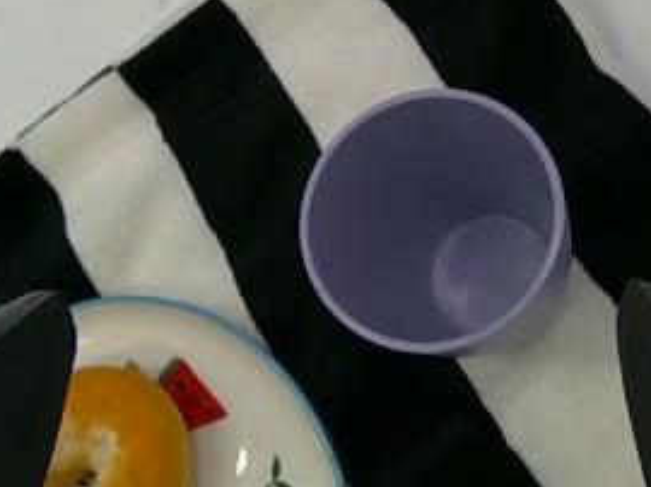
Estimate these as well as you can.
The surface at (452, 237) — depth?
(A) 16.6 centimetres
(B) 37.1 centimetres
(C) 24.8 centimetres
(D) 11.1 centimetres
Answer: B
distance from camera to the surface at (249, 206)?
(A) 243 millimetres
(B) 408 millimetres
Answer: B
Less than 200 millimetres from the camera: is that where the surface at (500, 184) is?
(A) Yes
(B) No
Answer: B
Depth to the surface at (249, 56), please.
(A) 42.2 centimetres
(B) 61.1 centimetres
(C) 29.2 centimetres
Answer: A
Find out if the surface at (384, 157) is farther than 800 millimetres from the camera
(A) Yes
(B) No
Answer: B
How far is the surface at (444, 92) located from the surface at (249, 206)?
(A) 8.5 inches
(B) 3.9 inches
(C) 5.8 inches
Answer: C
